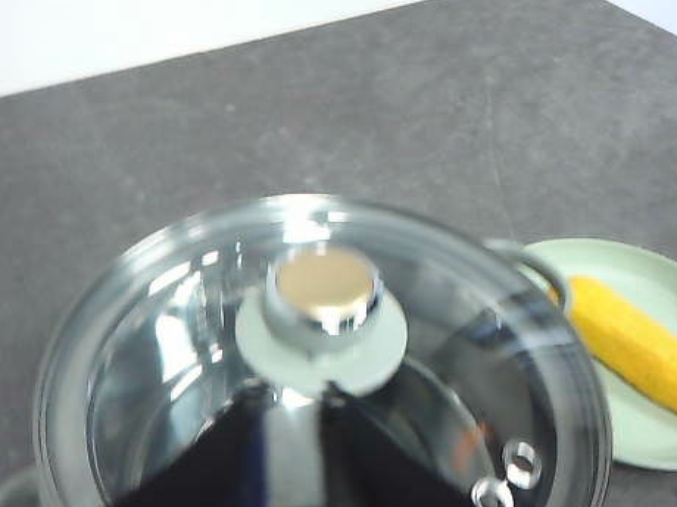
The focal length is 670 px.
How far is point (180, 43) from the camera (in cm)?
78.0
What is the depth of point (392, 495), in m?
0.086
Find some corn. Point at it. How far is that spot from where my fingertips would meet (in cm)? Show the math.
Where the fingertips would meet: pixel (293, 403), depth ≈ 13.3 cm
Corn: pixel (624, 337), depth ≈ 44.6 cm
Forward = object depth - fingertip depth = 44.6 - 13.3 = 31.3 cm
Right of the fingertips ≈ 22.0 cm
Down from the fingertips ≈ 1.9 cm
Total distance = √(forward² + right² + down²) = √(31.3² + 22.0² + 1.9²) = 38.3 cm
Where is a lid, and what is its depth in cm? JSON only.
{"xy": [298, 296], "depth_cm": 25.7}
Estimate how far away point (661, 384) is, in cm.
43.3
